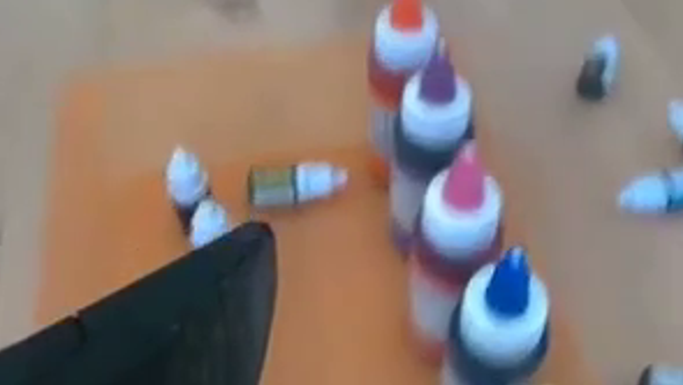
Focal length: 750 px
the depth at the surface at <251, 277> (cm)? 10.0 cm
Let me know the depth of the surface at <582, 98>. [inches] 16.8 in
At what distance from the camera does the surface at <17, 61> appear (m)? 0.466 m
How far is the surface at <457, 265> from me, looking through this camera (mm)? 271 mm
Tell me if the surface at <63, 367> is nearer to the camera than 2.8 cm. No
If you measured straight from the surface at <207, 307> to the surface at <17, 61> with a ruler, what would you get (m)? 0.429 m
